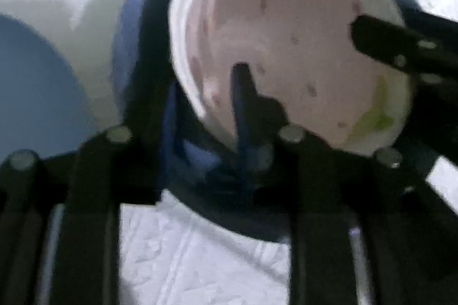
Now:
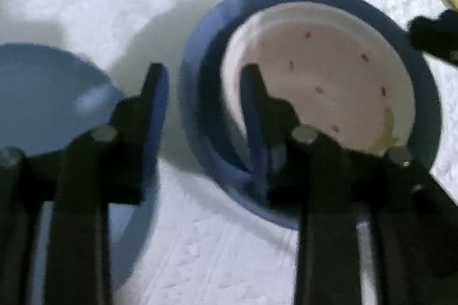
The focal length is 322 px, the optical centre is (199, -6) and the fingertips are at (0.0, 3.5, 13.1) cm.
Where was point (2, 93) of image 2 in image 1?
out of view
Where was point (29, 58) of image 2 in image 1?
out of view
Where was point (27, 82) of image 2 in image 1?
out of view
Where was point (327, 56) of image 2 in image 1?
[308, 1]
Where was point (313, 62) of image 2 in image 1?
[290, 6]
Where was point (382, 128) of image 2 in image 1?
[372, 100]
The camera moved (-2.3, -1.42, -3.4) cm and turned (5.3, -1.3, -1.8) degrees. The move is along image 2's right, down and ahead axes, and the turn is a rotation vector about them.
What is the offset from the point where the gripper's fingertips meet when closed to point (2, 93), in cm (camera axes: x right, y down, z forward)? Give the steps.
In image 1: out of view, so can't triangulate
Estimated depth ≈ 20.2 cm
Right of the camera ≈ -15.0 cm
Down from the camera ≈ 7.5 cm
Offset = (right, down, depth) − fingertips = (-15.0, 7.5, 20.2) − (0.0, 3.5, 13.1) = (-15.0, 4.0, 7.1) cm
Is that point where the fingertips would close? no
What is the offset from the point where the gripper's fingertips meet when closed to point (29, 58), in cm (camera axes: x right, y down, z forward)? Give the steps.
In image 1: out of view, so can't triangulate
Estimated depth ≈ 21.5 cm
Right of the camera ≈ -12.9 cm
Down from the camera ≈ 4.9 cm
Offset = (right, down, depth) − fingertips = (-12.9, 4.9, 21.5) − (0.0, 3.5, 13.1) = (-12.9, 1.4, 8.4) cm
Is that point where the fingertips would close? no
